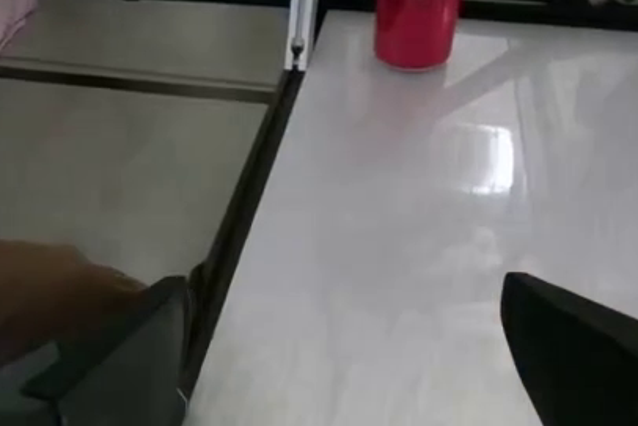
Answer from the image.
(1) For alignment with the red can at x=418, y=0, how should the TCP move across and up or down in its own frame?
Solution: 3.0 in to the right, 2.9 in up
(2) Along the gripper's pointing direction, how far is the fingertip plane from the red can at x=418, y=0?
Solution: 12.4 in
